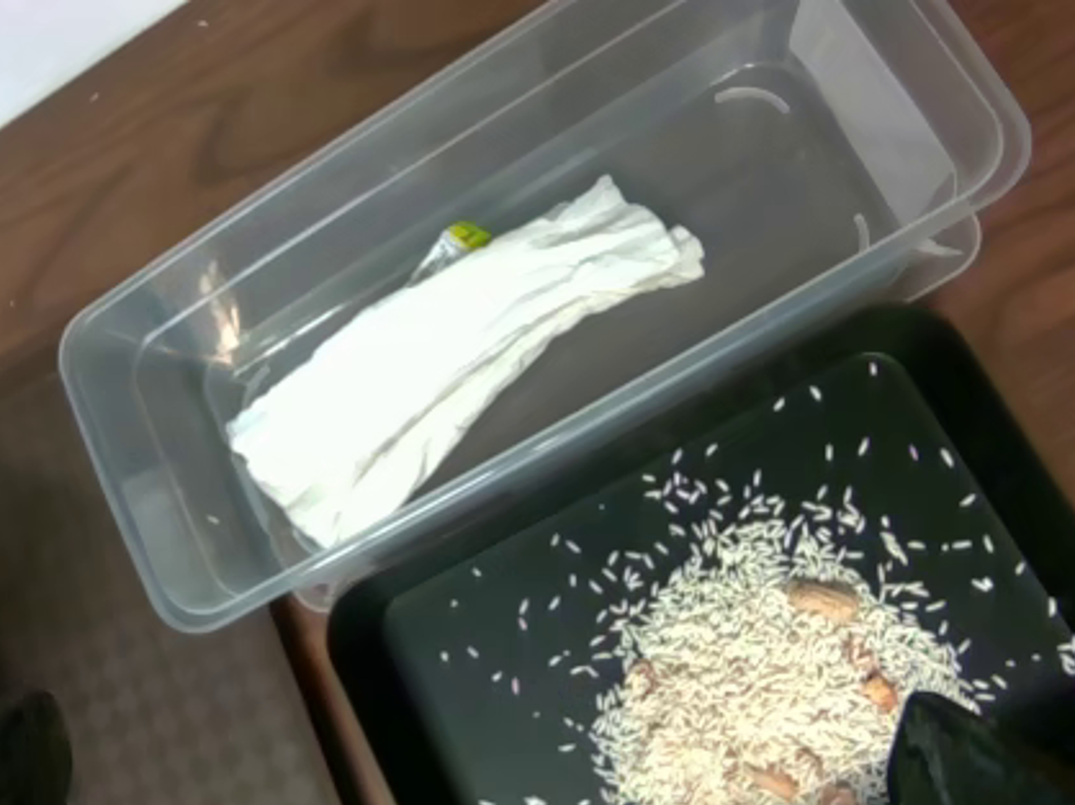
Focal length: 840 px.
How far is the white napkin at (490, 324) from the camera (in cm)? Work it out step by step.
Actual span ≈ 19.5 cm
Endpoints: (269, 494), (643, 208)
Span in the image = √((643 − 269)² + (494 − 208)²) = 471 px
Depth = focal length × actual span / span in the image = 840 × 19.5 / 471 = 34.8 cm
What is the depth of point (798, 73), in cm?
34.1
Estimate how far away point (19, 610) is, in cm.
42.8
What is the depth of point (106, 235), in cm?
43.7
